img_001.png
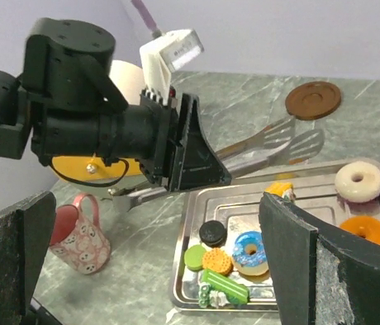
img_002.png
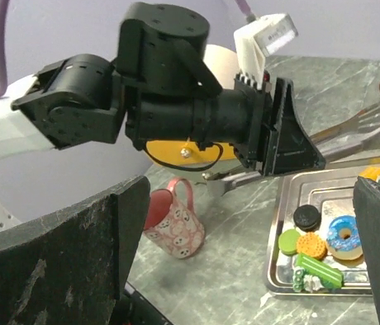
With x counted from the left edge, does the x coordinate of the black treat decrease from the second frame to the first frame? yes
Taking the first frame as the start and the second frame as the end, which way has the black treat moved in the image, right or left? right
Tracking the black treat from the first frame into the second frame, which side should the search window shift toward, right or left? right
